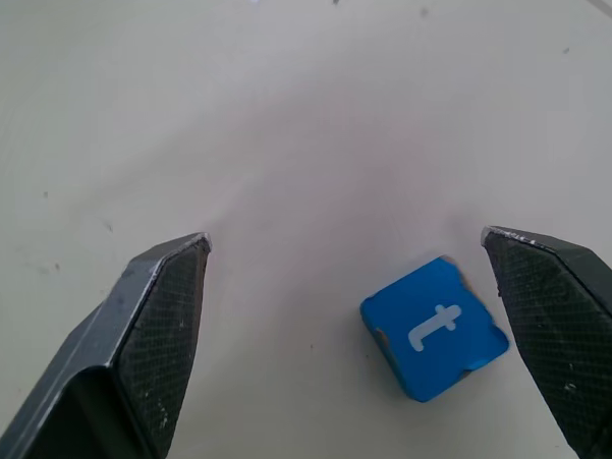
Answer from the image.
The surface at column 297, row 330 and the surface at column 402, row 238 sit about 1.7 inches from each other.
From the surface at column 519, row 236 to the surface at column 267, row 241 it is 2.7 inches.
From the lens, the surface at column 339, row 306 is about 4.7 inches away.
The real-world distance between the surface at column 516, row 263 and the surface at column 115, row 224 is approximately 4.5 inches.
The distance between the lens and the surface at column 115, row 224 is 5.0 inches.
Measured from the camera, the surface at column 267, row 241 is 4.9 inches away.
